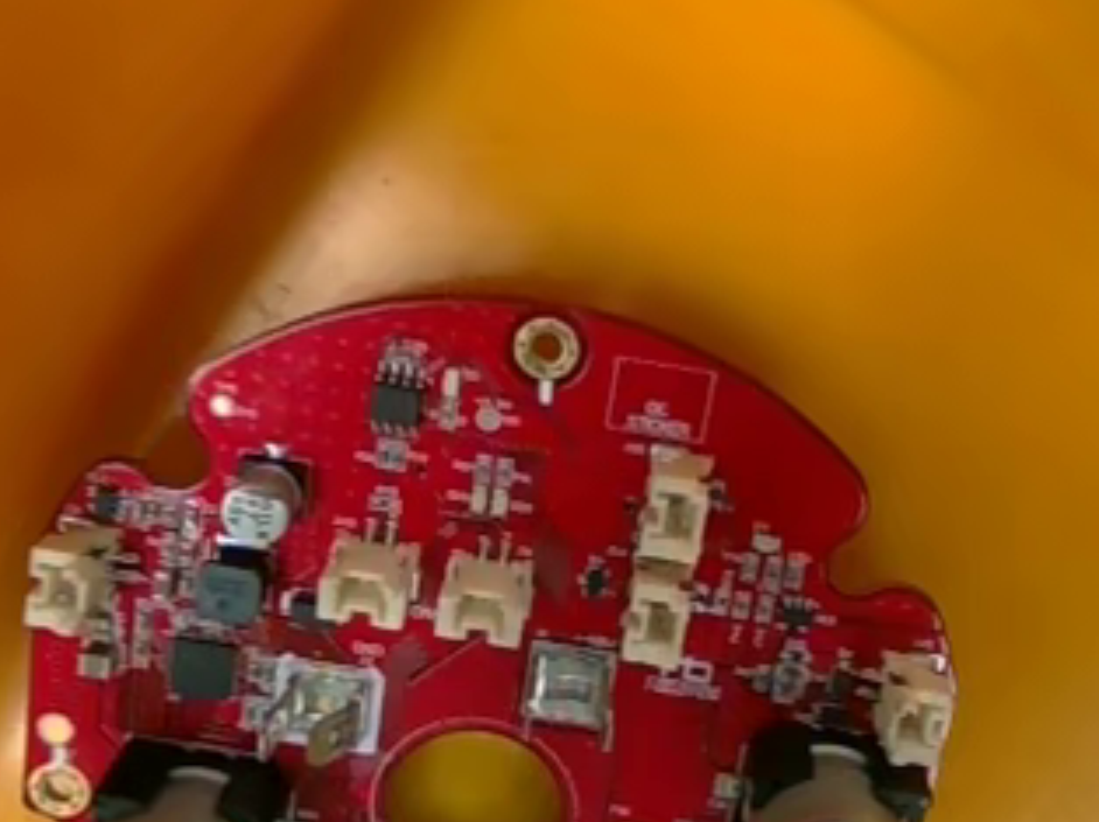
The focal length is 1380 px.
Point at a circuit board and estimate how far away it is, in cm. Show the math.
Location: (628, 564)
Endpoints: (31, 562), (743, 773)
Apparent size = √((743 - 31)² + (773 - 562)²) = 743 px
Actual size ≈ 7.1 cm
Distance = focal length · actual size / apparent size = 1380 · 7.1 / 743 = 13.2 cm
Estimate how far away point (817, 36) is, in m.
0.14
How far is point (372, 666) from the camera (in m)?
0.14
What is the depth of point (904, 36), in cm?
13.8
